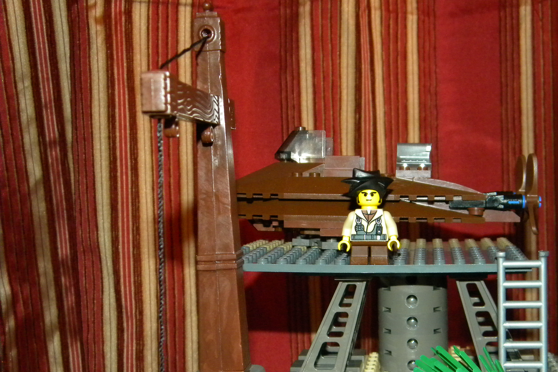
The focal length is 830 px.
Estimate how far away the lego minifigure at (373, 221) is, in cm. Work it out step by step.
Endpoints: (357, 167), (356, 264)
True size ≈ 4.0 cm
Size in pixels = √((357 - 356)² + (264 - 167)²) = 97 px
Distance = focal length × true size / size in pixels = 830 × 4.0 / 97 = 34.2 cm
